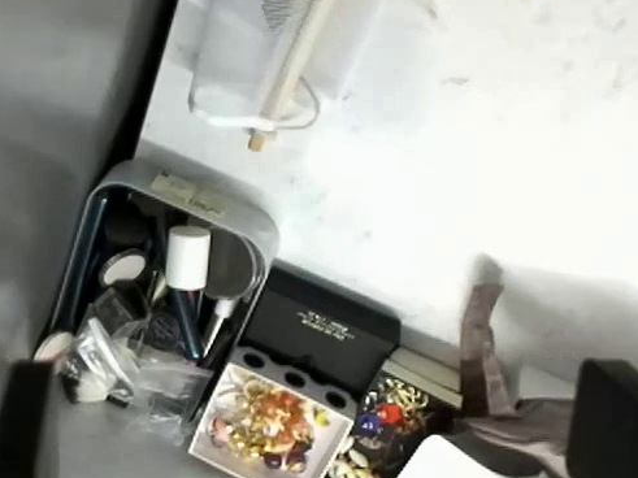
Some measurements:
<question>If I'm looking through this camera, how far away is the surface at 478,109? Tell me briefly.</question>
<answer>689 millimetres or so.</answer>
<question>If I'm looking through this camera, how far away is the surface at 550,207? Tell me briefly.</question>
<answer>712 millimetres or so.</answer>
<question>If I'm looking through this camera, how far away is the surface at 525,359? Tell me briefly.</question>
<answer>771 millimetres or so.</answer>
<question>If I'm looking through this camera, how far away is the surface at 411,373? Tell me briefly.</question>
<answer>755 millimetres or so.</answer>
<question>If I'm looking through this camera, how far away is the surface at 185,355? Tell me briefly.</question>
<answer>764 millimetres or so.</answer>
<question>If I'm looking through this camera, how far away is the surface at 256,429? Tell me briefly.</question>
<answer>781 millimetres or so.</answer>
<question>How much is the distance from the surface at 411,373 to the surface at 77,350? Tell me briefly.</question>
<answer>Just about 271 millimetres.</answer>
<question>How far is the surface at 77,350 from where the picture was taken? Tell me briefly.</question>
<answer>The depth is 778 millimetres.</answer>
